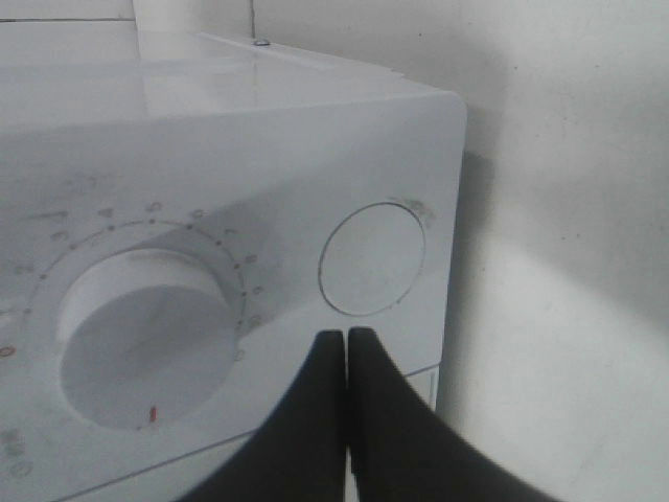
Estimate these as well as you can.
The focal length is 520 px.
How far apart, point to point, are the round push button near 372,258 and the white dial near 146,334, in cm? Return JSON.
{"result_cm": 6.5}
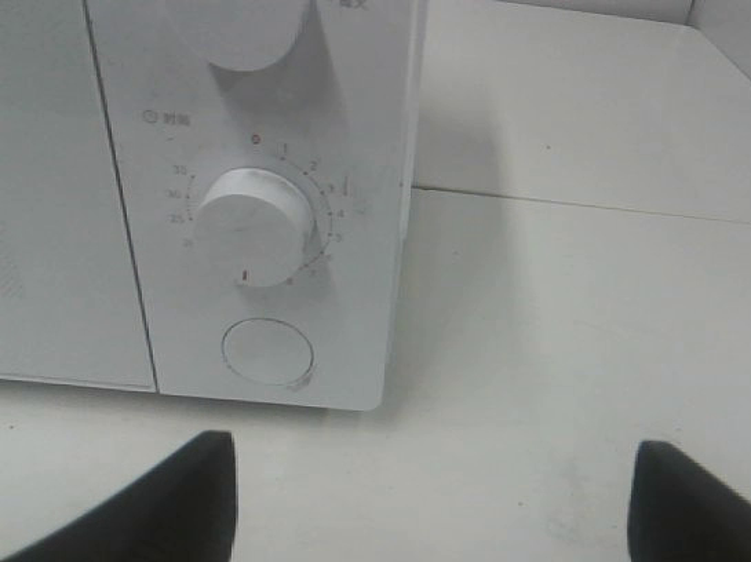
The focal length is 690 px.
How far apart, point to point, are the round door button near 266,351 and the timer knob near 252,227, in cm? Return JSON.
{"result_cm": 6.6}
